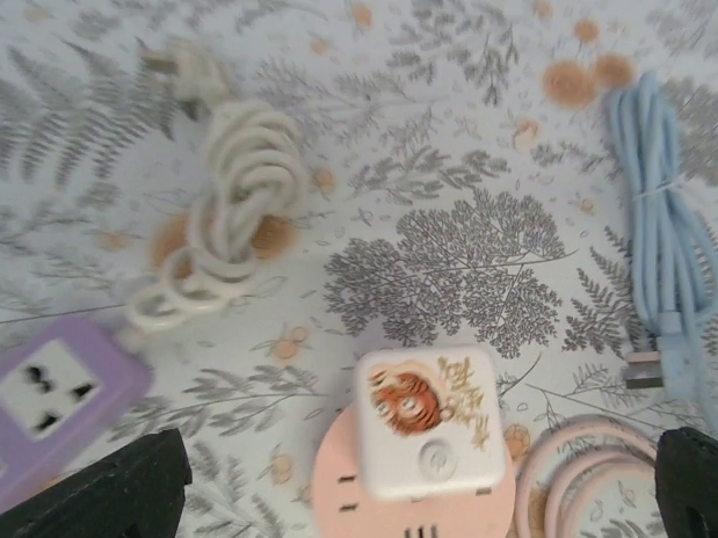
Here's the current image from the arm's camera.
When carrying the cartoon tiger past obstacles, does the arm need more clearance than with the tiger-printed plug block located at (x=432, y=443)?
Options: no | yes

no

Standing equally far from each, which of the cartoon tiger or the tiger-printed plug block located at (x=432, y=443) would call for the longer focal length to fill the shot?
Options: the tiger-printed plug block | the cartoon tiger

the cartoon tiger

